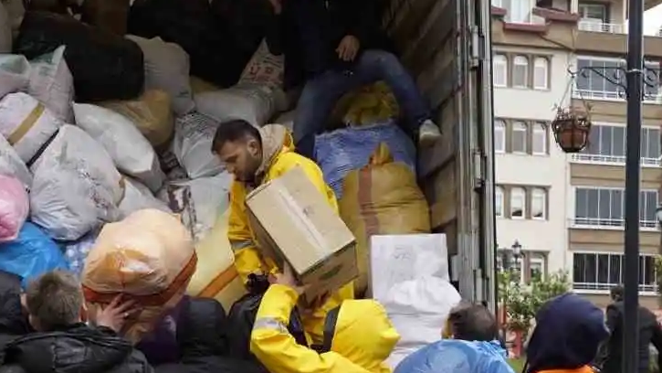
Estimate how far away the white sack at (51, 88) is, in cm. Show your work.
Edges: (45, 54), (63, 122)
True size ≈ 35.0 cm
Apparent size = sqrt((63 - 45)^2 + (122 - 54)^2) = 70 px
Focal length ≈ 1160 px
Distance = focal length * true size / apparent size = 1160 * 35.0 / 70 = 580.0 cm
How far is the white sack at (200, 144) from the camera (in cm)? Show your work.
Edges: (195, 110), (195, 178)
True size ≈ 35.3 cm
Apparent size = 178 - 110 = 68 px
Distance = focal length * true size / apparent size = 1160 * 35.3 / 68 = 602.2 cm
